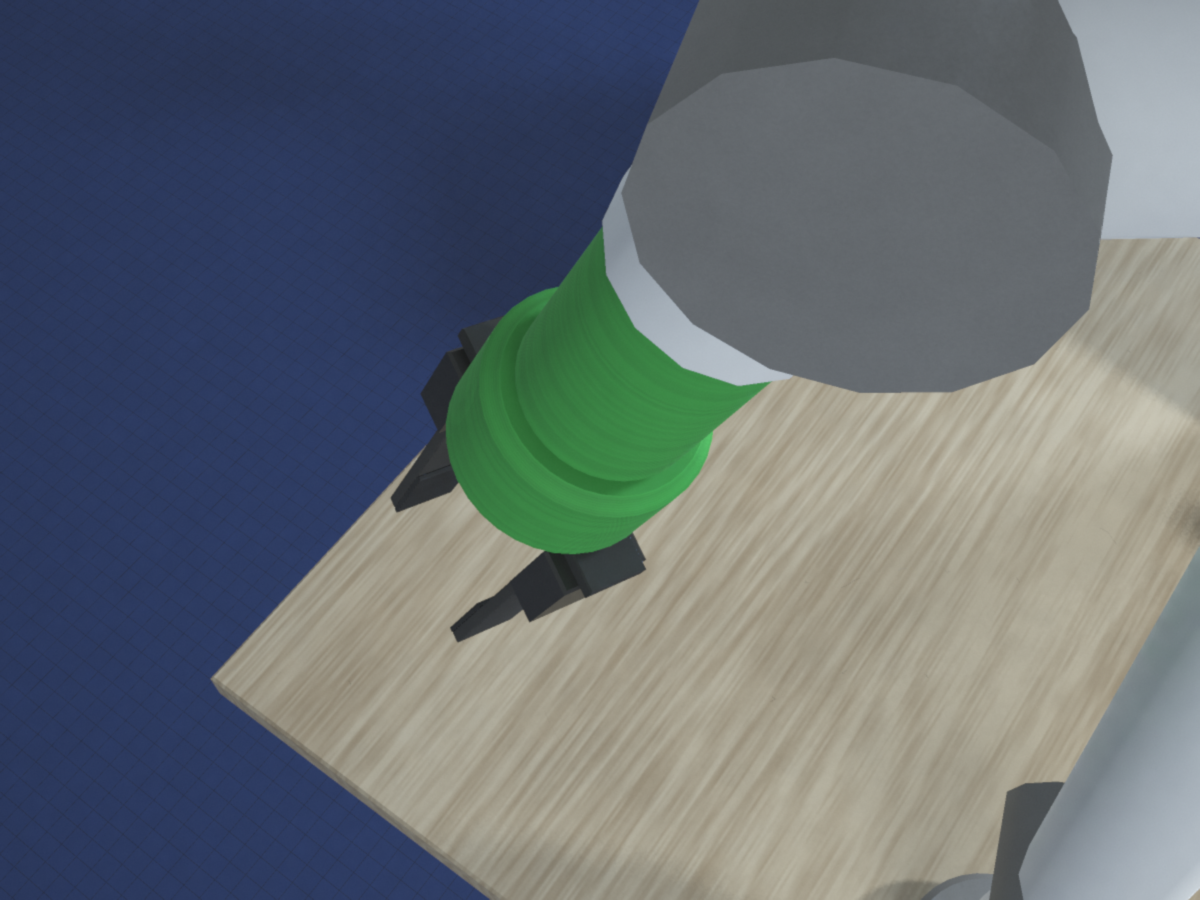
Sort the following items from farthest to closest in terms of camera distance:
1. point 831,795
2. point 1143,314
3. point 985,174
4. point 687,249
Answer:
1. point 1143,314
2. point 831,795
3. point 687,249
4. point 985,174

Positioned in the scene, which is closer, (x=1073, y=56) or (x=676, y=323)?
(x=1073, y=56)

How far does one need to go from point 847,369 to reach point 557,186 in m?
2.06

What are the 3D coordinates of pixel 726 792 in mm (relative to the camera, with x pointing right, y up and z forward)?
(77, -209, 807)

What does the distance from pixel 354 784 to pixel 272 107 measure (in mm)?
1795

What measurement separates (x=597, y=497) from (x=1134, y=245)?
822 mm

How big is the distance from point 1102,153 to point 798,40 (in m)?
0.05

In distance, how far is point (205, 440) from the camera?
1986 mm

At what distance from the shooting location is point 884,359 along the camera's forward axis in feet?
0.77

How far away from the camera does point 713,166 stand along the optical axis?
0.21m

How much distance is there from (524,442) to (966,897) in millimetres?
521

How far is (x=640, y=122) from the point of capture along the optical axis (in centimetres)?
233.1

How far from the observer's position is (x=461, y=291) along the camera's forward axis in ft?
7.00

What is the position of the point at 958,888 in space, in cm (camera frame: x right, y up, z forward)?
(20.2, -24.7, 74.3)

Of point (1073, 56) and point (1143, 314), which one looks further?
point (1143, 314)

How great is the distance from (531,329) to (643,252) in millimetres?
114

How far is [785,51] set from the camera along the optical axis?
18.9 centimetres

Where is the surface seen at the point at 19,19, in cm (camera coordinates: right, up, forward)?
(-108.5, 80.5, 247.1)

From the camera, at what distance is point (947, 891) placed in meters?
0.74

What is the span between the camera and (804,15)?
192mm

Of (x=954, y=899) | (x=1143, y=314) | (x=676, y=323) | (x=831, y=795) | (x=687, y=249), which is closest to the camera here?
(x=687, y=249)

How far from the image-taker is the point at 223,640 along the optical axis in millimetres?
1816

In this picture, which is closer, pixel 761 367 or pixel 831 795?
pixel 761 367
